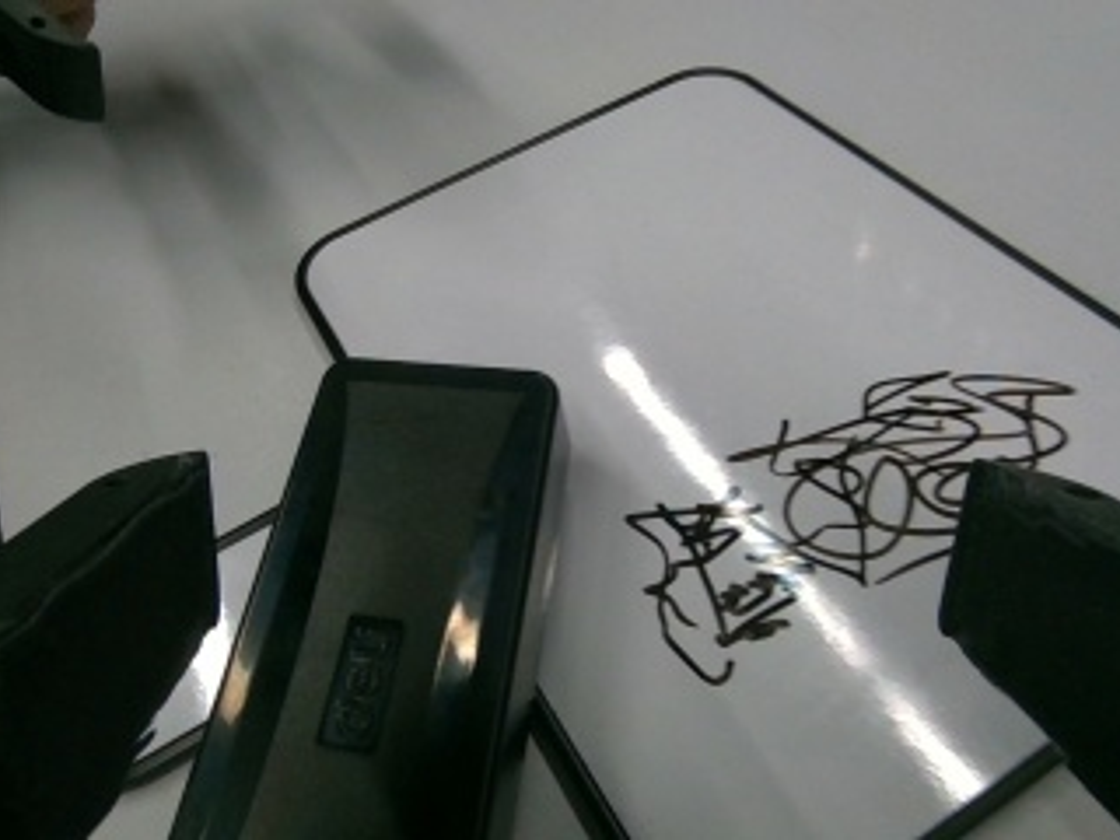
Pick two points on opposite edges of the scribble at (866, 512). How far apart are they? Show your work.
Real size ≈ 3.4 cm
Opposite edges: (822, 433), (901, 573)
Apparent size = √((901 − 822)² + (573 − 433)²) = 161 px
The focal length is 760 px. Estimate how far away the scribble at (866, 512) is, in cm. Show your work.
Distance = focal length × real size / apparent size = 760 × 3.4 / 161 = 16.0 cm
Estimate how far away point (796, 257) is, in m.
0.201
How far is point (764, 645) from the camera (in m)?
0.145
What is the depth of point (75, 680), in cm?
6.3
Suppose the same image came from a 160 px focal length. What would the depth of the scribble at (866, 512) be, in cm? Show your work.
Distance = focal length × real size / apparent size = 160 × 3.4 / 161 = 3.4 cm
